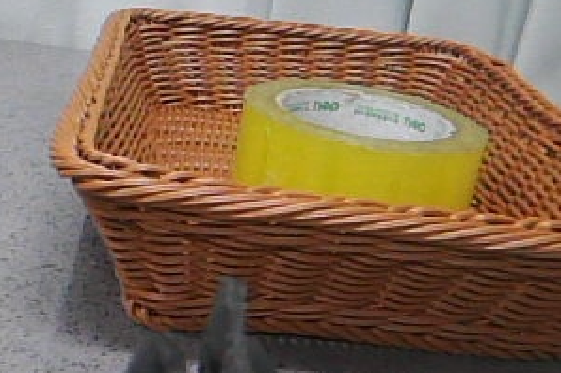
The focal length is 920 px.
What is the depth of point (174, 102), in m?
0.598
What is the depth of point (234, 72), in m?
0.602
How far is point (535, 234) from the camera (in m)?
0.296
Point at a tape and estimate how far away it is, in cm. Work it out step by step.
Pixel: (322, 136)
Edges: (239, 126), (481, 159)
Span in pixels = √((481 - 239)² + (159 - 126)²) = 244 px
Actual span ≈ 10.6 cm
Depth = focal length × actual span / span in pixels = 920 × 10.6 / 244 = 40.0 cm
